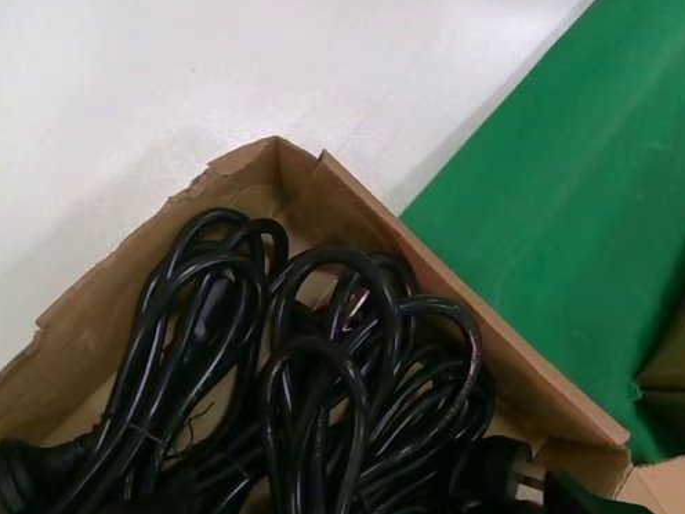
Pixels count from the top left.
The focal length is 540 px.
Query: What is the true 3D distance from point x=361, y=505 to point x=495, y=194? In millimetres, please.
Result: 170 mm or so.
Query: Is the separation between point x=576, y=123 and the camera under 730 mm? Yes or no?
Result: Yes.
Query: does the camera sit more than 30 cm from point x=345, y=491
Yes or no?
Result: No.
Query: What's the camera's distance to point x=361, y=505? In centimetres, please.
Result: I'd say 21.2 cm.
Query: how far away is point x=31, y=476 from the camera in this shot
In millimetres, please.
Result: It's about 181 mm away.
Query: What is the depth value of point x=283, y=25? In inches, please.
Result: Looks like 11.6 in.
